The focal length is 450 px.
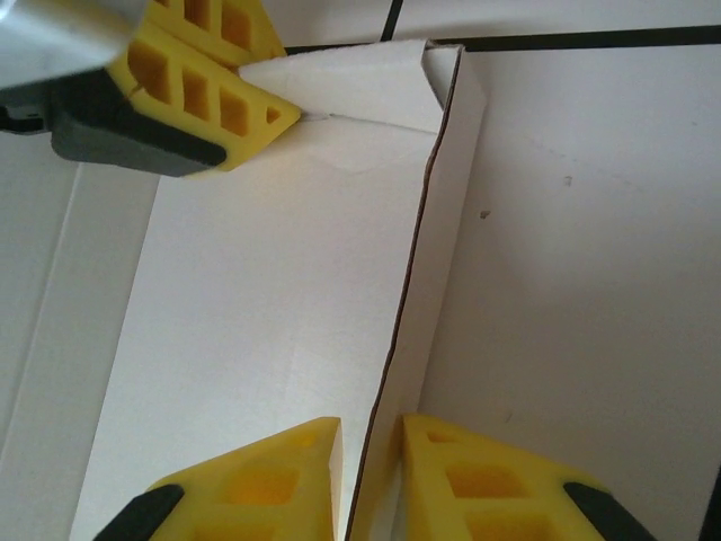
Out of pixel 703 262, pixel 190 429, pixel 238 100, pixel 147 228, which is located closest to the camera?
pixel 703 262

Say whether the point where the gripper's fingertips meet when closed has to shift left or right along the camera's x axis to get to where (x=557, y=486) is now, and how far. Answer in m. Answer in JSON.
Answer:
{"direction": "right", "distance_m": 0.026}

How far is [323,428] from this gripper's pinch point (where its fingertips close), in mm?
15

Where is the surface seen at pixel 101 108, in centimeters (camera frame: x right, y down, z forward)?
(-5.2, -3.4, 8.9)

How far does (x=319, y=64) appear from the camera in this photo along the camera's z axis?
10.6cm

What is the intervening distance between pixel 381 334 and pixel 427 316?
16mm

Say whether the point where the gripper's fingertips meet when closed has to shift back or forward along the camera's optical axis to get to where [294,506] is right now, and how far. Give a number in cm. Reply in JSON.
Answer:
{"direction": "back", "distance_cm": 3.4}

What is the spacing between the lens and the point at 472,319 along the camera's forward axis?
103 millimetres

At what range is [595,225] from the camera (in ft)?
0.30

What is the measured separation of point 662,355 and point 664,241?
22 mm

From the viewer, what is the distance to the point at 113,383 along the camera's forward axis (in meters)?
0.17

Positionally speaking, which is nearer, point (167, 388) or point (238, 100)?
point (238, 100)

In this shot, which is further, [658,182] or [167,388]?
[167,388]

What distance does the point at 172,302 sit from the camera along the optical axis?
6.38 inches

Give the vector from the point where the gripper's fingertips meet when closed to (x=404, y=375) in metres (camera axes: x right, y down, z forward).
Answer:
(0.008, -0.013, 0.003)

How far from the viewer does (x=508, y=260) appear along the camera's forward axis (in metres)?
0.10

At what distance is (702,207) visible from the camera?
0.08 metres

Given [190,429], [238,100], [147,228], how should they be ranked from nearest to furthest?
[238,100]
[190,429]
[147,228]

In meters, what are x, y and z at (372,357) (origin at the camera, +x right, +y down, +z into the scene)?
(0.003, 0.021, 0.115)

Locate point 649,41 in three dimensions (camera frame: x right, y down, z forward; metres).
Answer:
(0.061, -0.049, 0.093)

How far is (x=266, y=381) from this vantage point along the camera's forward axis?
0.433ft

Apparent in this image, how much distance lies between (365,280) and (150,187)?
0.372ft

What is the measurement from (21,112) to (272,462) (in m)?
0.09

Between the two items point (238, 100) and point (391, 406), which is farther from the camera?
point (238, 100)

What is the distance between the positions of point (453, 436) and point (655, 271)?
5.1 centimetres

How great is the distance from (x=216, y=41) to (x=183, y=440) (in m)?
0.12

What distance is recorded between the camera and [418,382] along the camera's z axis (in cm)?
10.3
